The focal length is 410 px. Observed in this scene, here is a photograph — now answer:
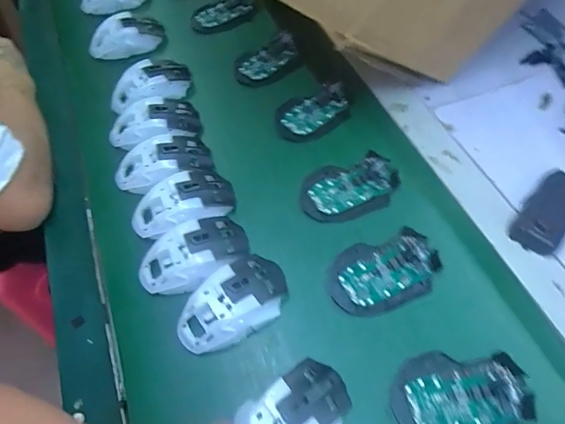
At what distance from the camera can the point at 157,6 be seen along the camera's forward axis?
69.9 cm

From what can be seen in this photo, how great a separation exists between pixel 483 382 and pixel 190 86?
0.505 meters

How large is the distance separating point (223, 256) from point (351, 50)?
276 millimetres

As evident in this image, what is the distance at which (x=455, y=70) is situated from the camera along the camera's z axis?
577 mm

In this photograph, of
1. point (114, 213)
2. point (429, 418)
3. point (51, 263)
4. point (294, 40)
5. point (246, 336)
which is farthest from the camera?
point (294, 40)

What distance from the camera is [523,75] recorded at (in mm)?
588

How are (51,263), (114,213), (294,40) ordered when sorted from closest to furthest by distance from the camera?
(51,263) < (114,213) < (294,40)

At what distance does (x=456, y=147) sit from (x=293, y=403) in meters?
0.368

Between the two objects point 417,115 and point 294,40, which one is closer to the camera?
point 417,115

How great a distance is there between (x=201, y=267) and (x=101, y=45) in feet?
1.385

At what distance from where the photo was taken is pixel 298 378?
1.184 ft

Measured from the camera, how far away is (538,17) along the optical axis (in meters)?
0.619

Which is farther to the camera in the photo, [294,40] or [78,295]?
[294,40]

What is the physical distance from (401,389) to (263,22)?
551 mm

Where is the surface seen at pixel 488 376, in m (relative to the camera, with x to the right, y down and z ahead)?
(0.182, 0.146, 0.375)

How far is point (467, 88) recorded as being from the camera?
1.881ft

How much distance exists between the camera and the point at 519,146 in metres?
0.537

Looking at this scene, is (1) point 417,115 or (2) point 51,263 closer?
(2) point 51,263

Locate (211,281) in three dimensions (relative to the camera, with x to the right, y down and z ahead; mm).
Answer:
(-71, 68, 401)

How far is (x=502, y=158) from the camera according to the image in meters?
0.533

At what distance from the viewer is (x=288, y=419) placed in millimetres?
338

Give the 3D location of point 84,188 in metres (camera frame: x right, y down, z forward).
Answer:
(-0.253, -0.030, 0.516)

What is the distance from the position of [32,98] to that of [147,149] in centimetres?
18.8
